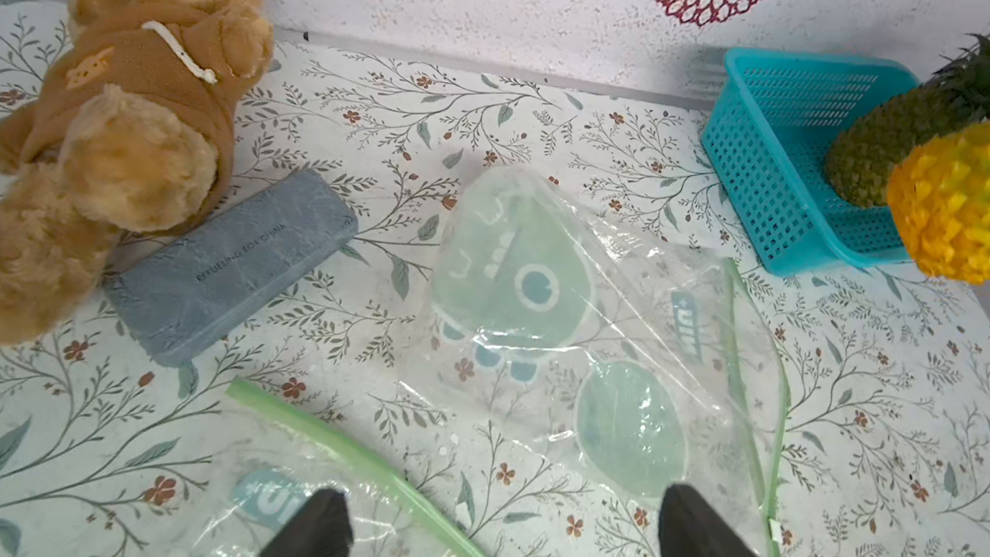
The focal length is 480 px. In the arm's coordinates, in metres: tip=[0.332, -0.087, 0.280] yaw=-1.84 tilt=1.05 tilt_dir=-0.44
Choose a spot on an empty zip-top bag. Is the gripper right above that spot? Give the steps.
Empty zip-top bag: at (267, 495)
Spot straight below the gripper: (396, 542)
Offset right in the picture ~ -0.085 m
Offset up in the picture ~ 0.024 m
Picture right, in the arm's axes = (cos(yaw), sin(yaw)) = (cos(-1.84), sin(-1.84)) = (-0.266, -0.964)
Picture up, in the arm's axes = (-sin(yaw), cos(yaw)) = (0.964, -0.266)
Move = offset right * picture right + offset up * picture up = -0.085 * (-0.266, -0.964) + 0.024 * (0.964, -0.266) = (0.046, 0.076) m
New position = tip + move = (0.332, -0.087) + (0.046, 0.076) = (0.378, -0.011) m
Length of the move = sqrt(0.046**2 + 0.076**2) = 0.089 m
Lined up (within 0.02 m)? 0.089 >= 0.02, so no
